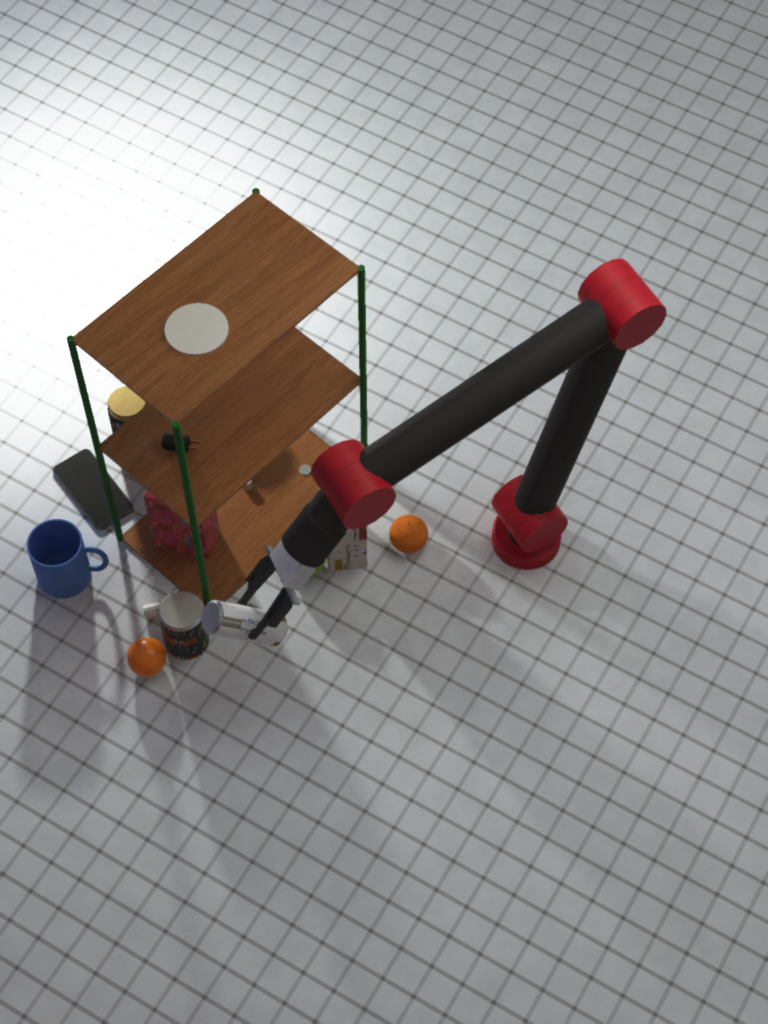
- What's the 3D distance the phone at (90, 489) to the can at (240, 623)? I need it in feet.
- About 1.7 feet.
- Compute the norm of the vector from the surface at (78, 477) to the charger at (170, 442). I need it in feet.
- Around 1.3 feet.
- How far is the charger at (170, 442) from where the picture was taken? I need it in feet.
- About 9.2 feet.
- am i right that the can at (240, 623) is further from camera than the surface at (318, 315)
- nope
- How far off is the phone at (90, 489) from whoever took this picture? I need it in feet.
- About 10.2 feet.
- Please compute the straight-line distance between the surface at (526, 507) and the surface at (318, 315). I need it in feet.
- roughly 2.1 feet
